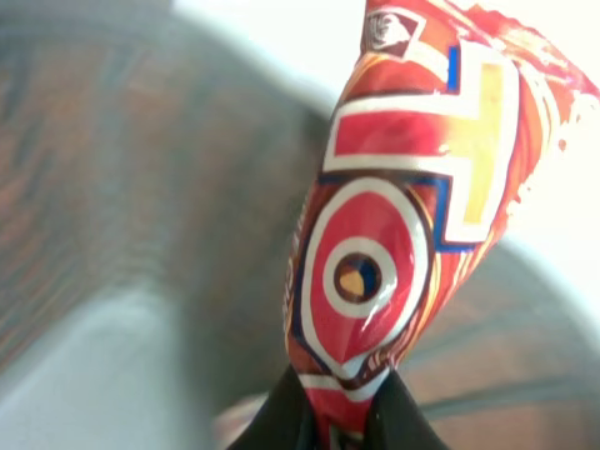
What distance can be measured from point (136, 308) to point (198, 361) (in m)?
0.066

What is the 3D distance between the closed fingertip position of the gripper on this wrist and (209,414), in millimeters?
265

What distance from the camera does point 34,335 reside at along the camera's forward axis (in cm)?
29.5

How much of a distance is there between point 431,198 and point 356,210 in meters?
0.013

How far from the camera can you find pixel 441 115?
7.0 centimetres

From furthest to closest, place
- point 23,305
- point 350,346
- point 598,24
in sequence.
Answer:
1. point 598,24
2. point 23,305
3. point 350,346

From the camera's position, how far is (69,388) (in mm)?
298

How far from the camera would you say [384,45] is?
0.252ft

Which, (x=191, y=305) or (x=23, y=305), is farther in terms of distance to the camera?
(x=191, y=305)

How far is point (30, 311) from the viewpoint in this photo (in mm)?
280

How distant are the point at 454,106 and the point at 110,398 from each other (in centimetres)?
32.2

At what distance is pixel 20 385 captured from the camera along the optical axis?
0.288 m

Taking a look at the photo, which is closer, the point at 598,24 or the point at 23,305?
the point at 23,305

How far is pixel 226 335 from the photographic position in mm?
335

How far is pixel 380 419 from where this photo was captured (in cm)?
6.1

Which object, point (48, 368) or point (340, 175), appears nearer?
point (340, 175)

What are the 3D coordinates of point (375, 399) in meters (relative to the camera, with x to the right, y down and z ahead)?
(0.013, 0.029, 0.067)

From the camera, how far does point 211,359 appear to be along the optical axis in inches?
13.34

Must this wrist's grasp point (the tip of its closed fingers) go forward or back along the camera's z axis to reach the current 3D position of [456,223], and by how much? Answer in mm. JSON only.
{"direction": "back", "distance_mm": 25}

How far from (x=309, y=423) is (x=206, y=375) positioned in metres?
0.292

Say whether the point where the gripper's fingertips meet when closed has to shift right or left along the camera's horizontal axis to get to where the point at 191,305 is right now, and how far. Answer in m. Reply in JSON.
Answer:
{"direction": "left", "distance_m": 0.093}

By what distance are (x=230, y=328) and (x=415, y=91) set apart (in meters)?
0.291

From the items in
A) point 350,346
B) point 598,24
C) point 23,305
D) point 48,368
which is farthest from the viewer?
point 598,24

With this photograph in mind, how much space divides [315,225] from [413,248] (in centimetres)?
1.8

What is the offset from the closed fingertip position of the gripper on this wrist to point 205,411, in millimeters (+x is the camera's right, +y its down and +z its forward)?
(-80, 112, 227)

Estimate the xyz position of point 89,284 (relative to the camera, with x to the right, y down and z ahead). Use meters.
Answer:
(-0.155, 0.044, 0.312)

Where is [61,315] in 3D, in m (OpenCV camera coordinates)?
(-0.173, 0.066, 0.310)
